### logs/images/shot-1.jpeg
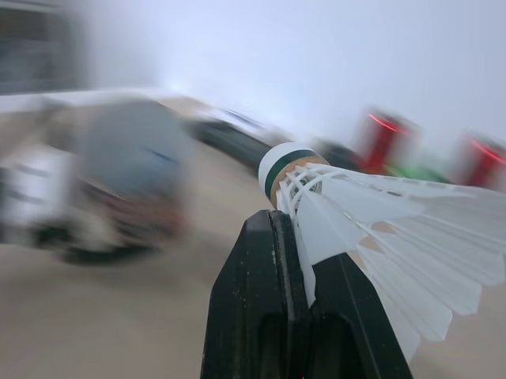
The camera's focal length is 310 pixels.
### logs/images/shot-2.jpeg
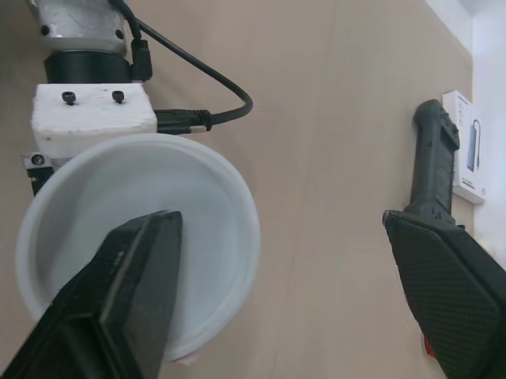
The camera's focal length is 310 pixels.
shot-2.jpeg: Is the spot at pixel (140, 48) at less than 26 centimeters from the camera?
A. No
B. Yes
B.
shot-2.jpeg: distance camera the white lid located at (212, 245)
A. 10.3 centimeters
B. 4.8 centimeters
A.
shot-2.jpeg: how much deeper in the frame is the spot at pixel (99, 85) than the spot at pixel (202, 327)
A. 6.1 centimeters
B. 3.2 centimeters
A.
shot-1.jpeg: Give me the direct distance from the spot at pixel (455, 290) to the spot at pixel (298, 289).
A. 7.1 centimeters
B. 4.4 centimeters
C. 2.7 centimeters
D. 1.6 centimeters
A.
